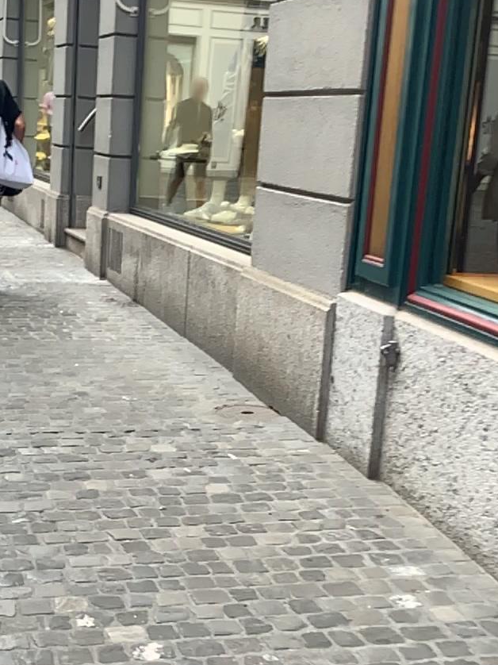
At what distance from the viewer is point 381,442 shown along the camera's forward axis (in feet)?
14.8

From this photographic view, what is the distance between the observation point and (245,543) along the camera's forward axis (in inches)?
150

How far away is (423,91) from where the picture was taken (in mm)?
4388

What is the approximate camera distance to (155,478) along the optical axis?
4.39 metres

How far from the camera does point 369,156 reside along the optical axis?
14.8 ft

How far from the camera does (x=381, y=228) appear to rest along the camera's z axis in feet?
14.7

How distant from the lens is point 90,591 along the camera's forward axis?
133 inches
